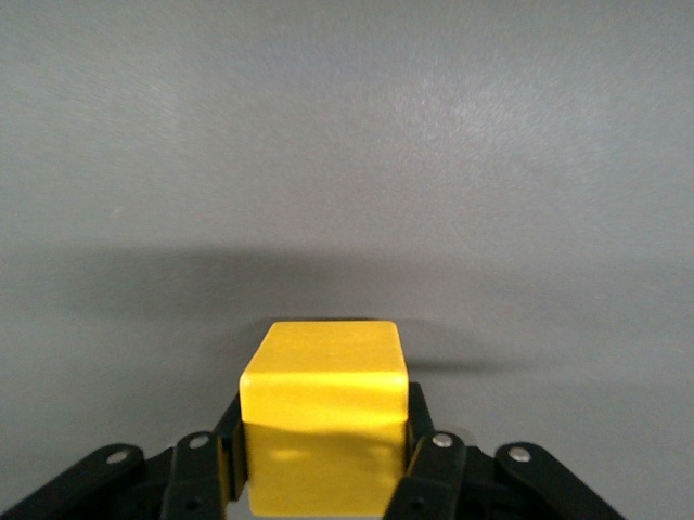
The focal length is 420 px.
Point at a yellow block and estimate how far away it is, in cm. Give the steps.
Pixel: (323, 384)
Edge pixels: (243, 418), (406, 418)
Apparent size = 406 − 243 = 163 px
Actual size ≈ 4.8 cm
Distance from the camera = focal length × actual size / apparent size = 420 × 4.8 / 163 = 12.4 cm
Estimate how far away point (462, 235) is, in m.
0.181
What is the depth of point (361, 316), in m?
0.187
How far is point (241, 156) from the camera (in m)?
0.176
